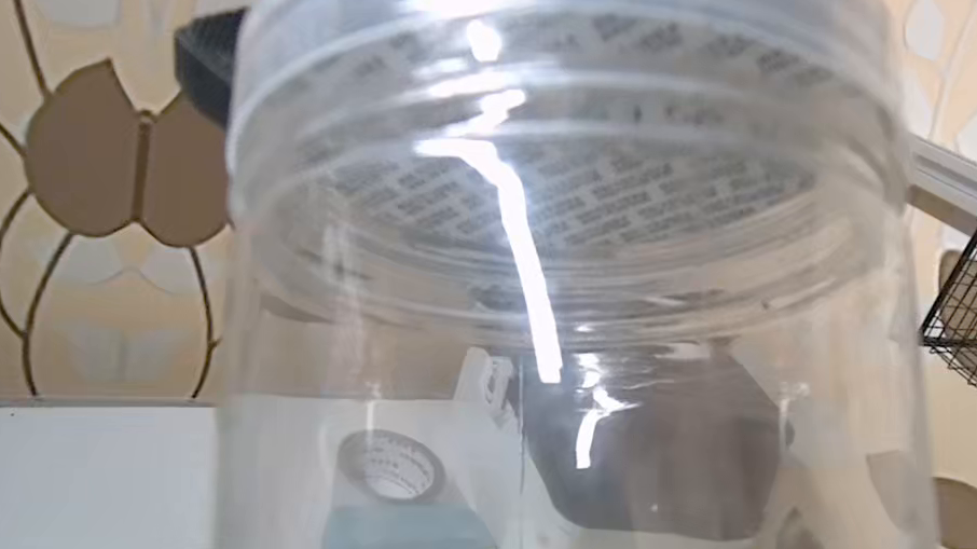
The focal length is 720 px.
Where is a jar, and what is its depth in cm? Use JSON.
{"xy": [517, 447], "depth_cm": 6.1}
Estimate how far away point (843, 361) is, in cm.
6.6
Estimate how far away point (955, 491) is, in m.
0.53
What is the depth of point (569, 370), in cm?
6.1
